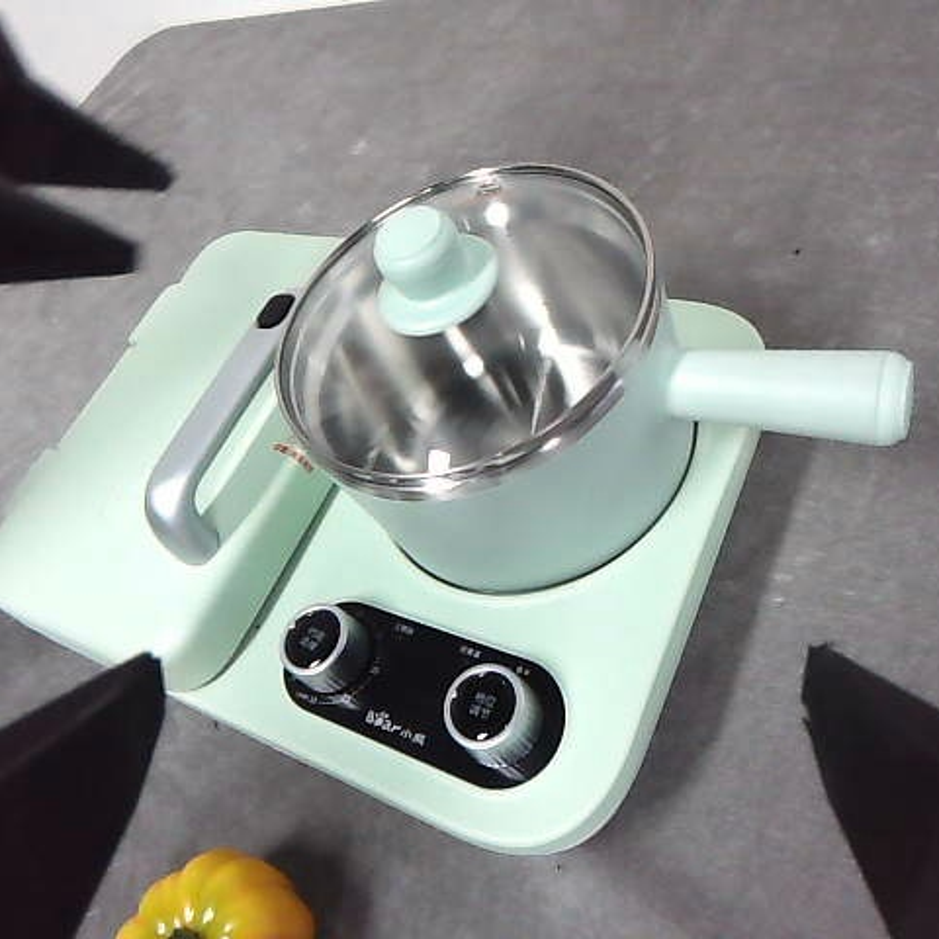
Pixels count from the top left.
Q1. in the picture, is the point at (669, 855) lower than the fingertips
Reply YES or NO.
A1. YES.

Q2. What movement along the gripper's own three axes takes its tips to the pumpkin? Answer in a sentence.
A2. To bring the fingertips to the pumpkin, the gripper must move 0.103 metres to the left, 0.216 metres down and 0.164 metres forward.

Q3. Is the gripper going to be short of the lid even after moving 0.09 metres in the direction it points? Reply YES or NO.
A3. YES

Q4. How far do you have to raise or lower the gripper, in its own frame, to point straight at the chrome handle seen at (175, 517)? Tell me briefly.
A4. Shift 0.088 metres down.

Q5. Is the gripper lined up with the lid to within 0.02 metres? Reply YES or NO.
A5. YES

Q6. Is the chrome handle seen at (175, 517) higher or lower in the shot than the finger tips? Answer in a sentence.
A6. In the shot, the chrome handle seen at (175, 517) appears higher than the finger tips.

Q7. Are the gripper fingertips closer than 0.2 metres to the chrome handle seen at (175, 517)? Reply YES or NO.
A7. NO

